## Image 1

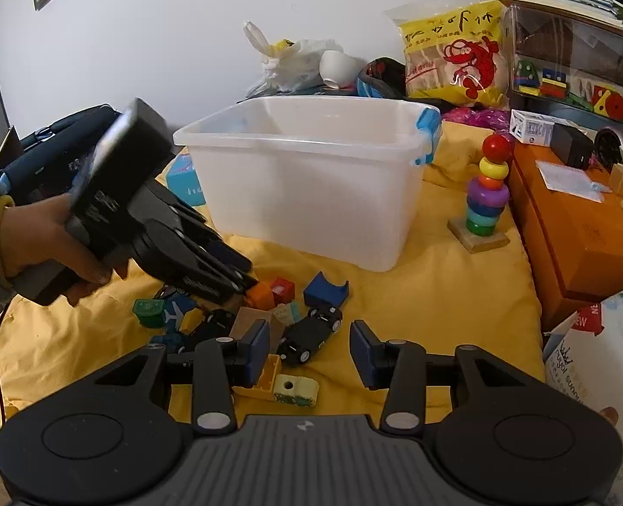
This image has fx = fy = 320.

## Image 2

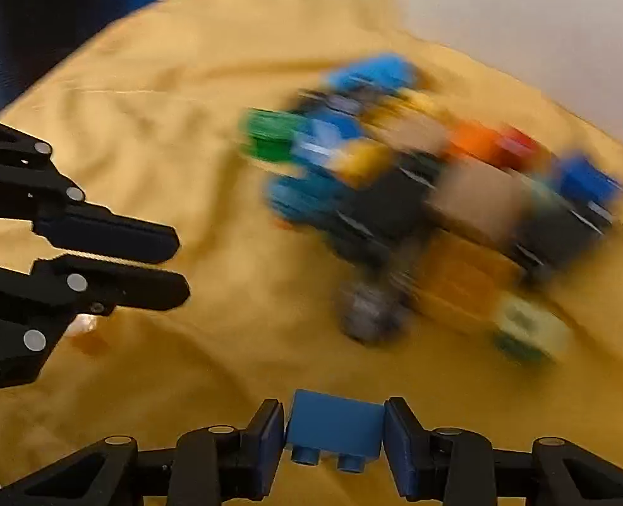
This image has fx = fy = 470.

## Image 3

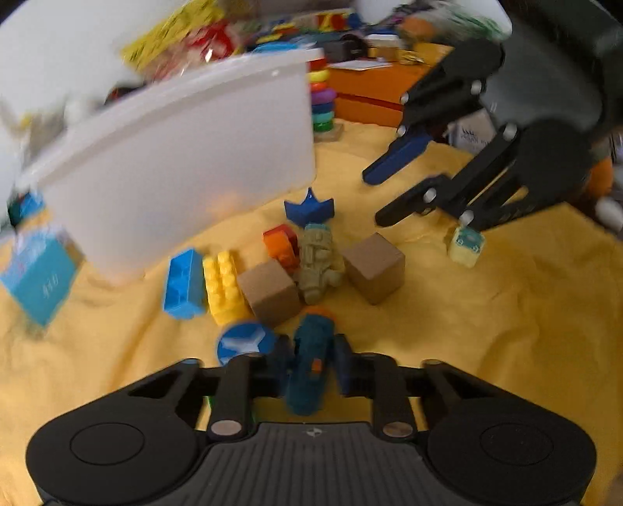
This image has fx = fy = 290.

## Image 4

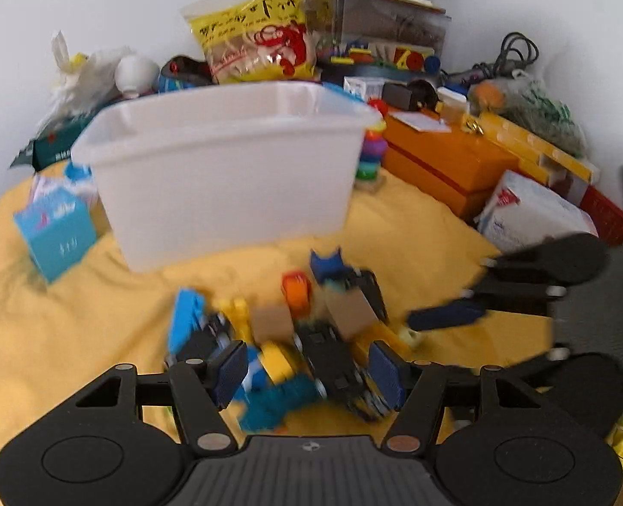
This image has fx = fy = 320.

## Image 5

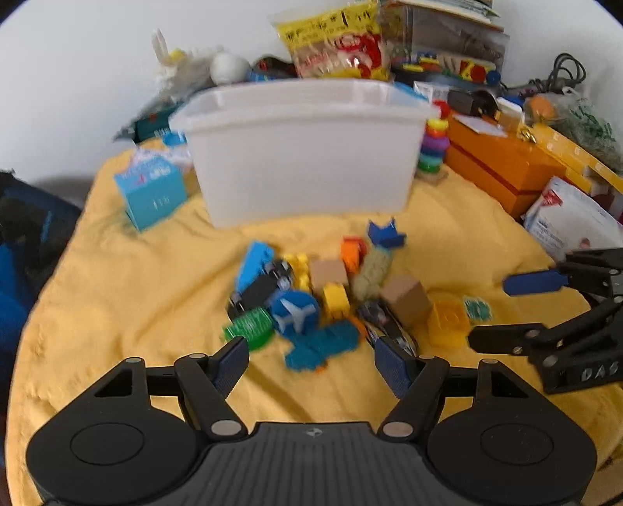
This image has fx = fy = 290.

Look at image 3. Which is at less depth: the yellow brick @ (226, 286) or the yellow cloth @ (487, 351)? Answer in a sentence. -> The closer one is the yellow cloth.
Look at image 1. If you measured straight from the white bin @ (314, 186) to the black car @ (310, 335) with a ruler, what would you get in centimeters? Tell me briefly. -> Approximately 13.6 centimeters.
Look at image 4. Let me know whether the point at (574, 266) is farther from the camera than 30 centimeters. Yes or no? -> no
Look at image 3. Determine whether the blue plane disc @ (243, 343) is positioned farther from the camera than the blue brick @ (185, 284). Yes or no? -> no
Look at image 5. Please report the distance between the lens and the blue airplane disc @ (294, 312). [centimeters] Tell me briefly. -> Roughly 22.4 centimeters from the viewpoint.
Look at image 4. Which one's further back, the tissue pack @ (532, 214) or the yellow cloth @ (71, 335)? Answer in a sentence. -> The tissue pack is deeper.
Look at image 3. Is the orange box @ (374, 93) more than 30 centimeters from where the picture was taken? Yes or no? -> yes
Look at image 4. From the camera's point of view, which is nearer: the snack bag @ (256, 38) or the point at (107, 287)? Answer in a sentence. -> The point at (107, 287) is nearer.
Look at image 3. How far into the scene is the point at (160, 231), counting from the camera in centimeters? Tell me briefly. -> Roughly 22.7 centimeters from the viewpoint.
